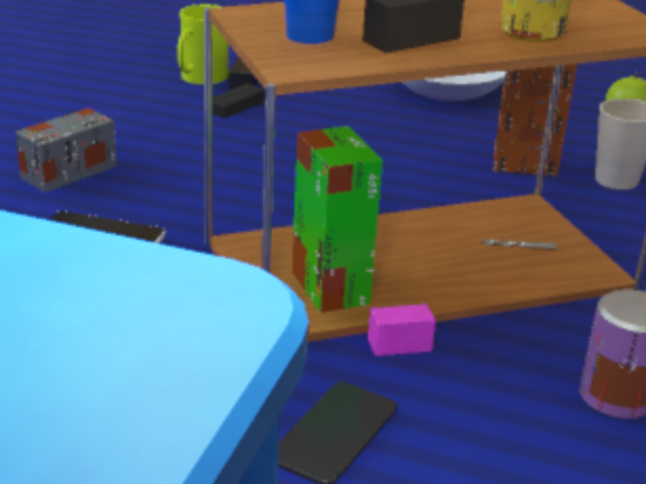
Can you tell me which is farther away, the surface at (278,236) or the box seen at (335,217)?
surface at (278,236)
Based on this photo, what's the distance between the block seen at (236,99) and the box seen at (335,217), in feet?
2.0
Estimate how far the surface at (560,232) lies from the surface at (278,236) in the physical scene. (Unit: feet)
1.2
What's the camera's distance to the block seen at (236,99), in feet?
5.7
